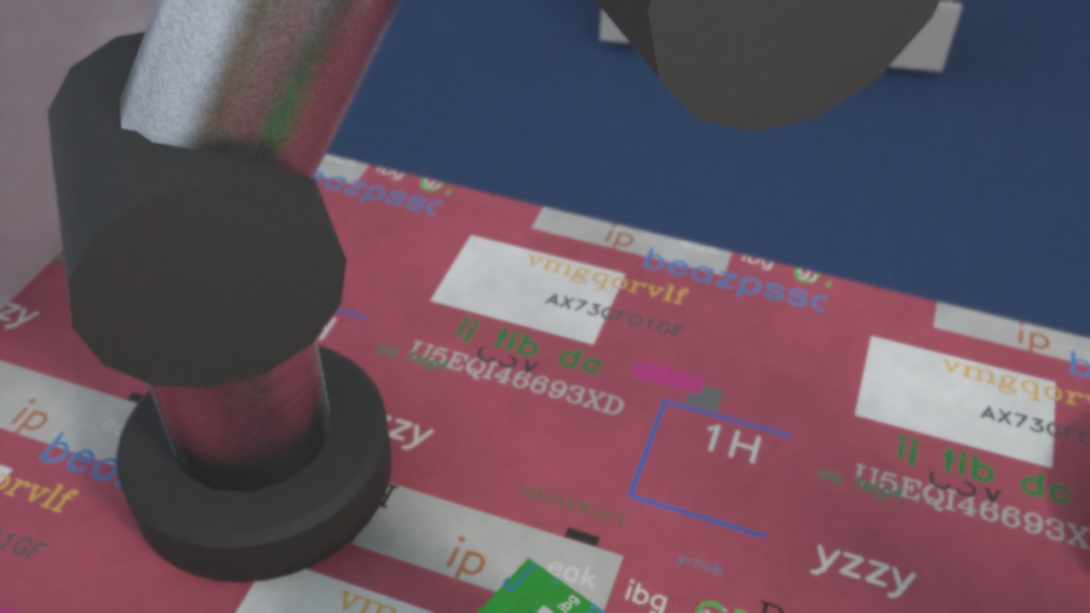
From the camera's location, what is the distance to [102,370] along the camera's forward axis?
22.19 inches

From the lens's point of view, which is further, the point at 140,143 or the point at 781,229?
the point at 781,229

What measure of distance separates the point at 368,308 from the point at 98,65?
231 mm

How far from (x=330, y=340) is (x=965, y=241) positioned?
124.2cm

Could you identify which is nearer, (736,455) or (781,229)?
(736,455)

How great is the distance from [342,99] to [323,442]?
0.180 metres

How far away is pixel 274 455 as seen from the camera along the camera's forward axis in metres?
0.460

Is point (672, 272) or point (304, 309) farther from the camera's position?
point (672, 272)

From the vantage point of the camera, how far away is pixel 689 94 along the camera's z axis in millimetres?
286

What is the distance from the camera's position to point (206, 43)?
338 millimetres

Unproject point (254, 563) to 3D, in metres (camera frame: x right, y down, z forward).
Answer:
(-0.123, 0.108, 0.464)

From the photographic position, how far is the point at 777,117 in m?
0.303

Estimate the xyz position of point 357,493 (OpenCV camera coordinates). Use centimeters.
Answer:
(-8.1, 8.1, 47.5)

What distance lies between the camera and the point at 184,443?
45.4 cm

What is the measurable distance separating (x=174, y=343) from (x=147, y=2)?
13.57 inches

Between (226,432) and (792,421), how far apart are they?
0.272 m

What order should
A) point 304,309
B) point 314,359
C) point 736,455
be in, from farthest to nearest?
point 736,455 → point 314,359 → point 304,309

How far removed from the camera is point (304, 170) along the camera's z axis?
0.377m

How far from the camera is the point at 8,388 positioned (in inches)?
21.82

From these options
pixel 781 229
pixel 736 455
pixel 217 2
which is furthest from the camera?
pixel 781 229

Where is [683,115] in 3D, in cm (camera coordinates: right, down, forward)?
(22.7, -31.3, 180.1)

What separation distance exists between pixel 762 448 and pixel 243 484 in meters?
0.243

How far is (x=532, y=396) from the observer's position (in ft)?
1.823
